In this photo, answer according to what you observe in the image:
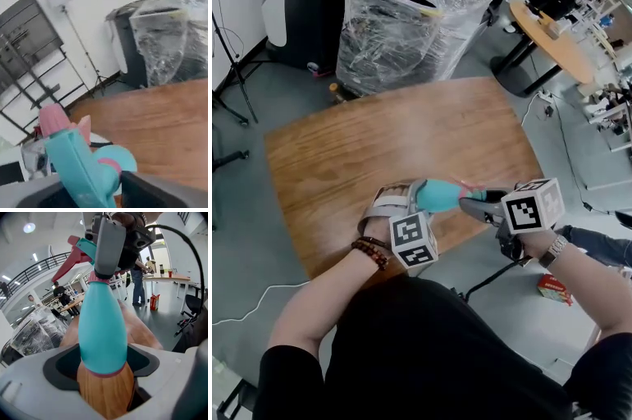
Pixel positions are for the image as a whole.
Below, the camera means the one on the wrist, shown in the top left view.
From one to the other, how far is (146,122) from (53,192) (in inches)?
15.51

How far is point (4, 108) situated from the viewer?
1.375 metres

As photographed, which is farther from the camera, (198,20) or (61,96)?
(61,96)

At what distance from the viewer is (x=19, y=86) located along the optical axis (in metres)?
1.142

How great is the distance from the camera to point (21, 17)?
0.930 m

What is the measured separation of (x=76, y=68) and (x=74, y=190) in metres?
1.598

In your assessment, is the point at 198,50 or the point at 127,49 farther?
the point at 127,49

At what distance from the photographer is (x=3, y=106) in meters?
1.352

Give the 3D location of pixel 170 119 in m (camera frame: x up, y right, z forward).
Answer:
(-0.050, 0.226, 0.375)

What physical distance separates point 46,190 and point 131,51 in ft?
4.593

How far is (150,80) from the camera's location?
0.892 m

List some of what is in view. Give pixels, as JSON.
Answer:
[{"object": "pink nozzle", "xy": [53, 120]}]

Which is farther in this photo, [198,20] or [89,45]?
[89,45]

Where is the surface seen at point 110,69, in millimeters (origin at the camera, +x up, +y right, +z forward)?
(517, 96, 1786)

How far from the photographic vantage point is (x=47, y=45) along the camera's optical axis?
1167 mm

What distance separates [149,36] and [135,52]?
2.106ft

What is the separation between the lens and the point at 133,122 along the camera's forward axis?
0.434 metres

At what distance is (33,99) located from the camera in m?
1.269
